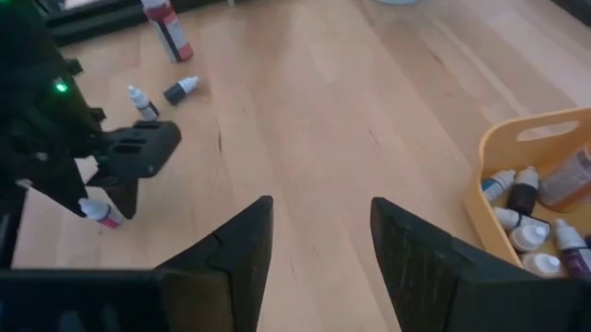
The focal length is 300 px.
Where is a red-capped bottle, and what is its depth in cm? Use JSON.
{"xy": [168, 32], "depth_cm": 39.0}
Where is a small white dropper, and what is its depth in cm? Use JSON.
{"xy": [140, 101], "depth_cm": 35.1}
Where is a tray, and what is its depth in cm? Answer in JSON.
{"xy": [503, 148], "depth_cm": 24.6}
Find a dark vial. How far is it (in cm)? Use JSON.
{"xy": [179, 89], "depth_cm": 37.9}
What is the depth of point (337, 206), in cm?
29.1
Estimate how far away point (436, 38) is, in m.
0.395
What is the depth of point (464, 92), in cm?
34.3
